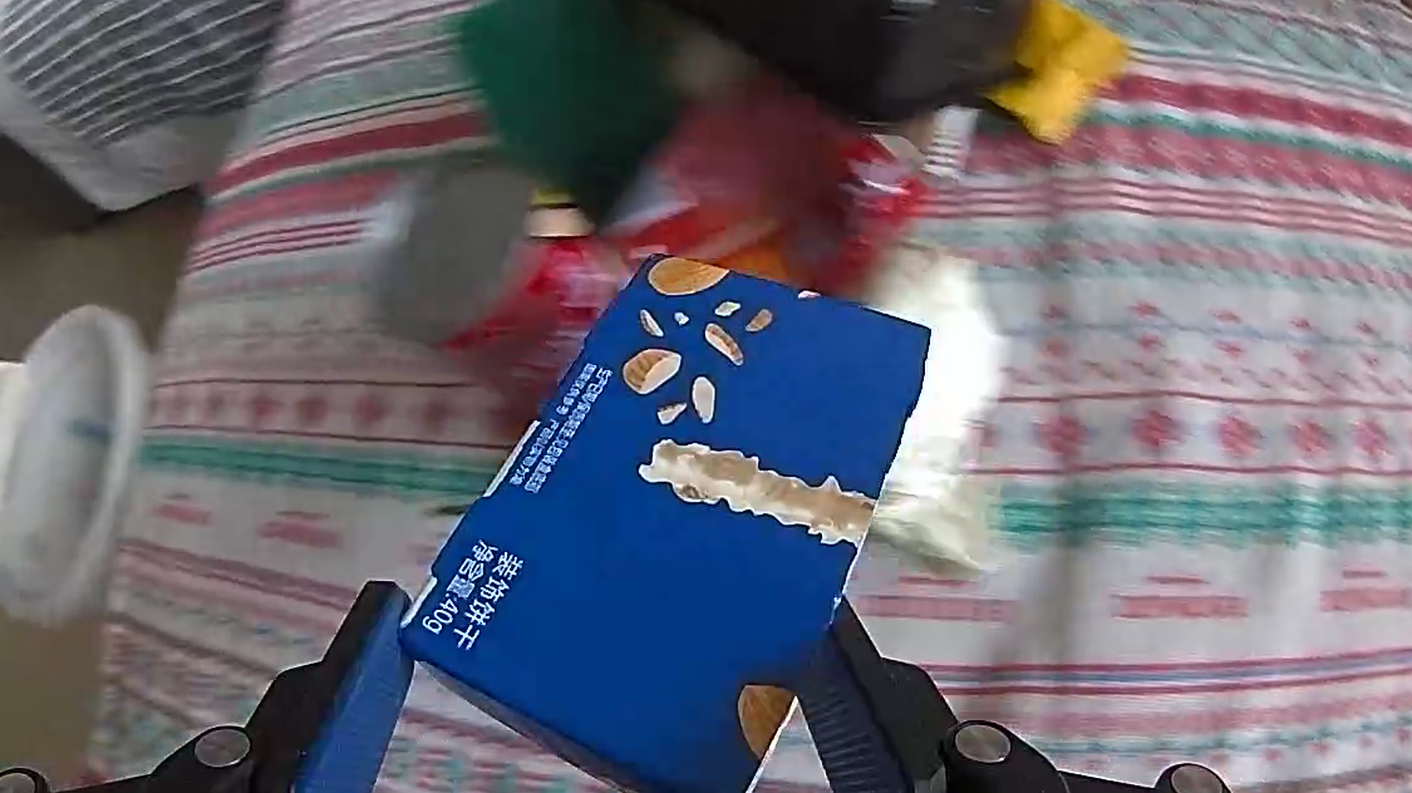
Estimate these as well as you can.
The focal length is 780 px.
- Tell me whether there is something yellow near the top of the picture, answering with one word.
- Yes
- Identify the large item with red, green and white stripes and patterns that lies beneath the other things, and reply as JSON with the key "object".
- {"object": "patterned cloth"}
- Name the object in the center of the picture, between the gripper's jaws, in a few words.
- a blue biscuit box
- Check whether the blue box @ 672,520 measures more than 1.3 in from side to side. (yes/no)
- yes
